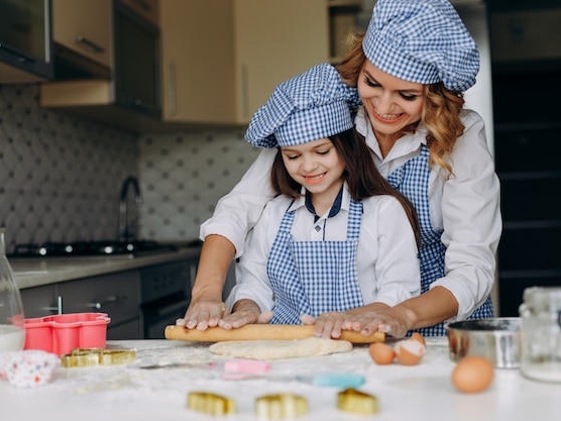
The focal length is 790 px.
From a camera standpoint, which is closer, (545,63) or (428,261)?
(428,261)

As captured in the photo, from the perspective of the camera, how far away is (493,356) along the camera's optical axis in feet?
3.52

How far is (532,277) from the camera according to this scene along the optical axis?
517cm

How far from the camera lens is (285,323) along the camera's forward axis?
168 cm

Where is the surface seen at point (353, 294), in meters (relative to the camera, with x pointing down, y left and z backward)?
(0.17, -0.15, -1.62)

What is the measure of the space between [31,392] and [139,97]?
2521 mm

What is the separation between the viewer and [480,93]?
3.19 meters

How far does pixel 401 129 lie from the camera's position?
5.82 ft

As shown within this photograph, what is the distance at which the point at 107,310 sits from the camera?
2.48 meters

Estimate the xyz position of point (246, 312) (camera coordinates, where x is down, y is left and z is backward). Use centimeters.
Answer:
(19, 6, -147)

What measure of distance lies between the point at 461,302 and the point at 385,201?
0.29 metres

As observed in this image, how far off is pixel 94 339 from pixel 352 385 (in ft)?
1.66

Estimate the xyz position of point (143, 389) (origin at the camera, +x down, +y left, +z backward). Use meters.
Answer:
(0.23, 0.17, -1.00)

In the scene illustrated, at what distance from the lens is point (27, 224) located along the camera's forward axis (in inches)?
120

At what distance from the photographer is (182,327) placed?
1.34 metres

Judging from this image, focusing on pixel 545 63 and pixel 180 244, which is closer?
pixel 180 244

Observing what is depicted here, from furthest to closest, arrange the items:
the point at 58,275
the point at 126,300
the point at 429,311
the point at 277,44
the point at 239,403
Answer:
the point at 277,44 > the point at 126,300 > the point at 58,275 > the point at 429,311 > the point at 239,403

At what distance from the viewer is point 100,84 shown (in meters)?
3.12

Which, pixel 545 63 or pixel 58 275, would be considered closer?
pixel 58 275

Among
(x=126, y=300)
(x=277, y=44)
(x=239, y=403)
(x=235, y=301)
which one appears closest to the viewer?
(x=239, y=403)

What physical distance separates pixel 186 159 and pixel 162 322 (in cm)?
137

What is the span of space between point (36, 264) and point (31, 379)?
1.56 m

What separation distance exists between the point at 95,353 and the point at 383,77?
2.65 feet
